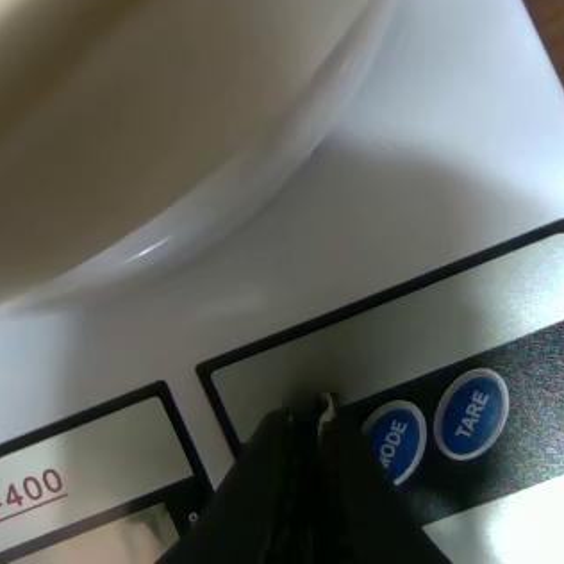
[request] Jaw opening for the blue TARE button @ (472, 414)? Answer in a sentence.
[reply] I'd put it at 0.011 m.
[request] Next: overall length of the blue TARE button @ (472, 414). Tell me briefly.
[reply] 0.016 m.
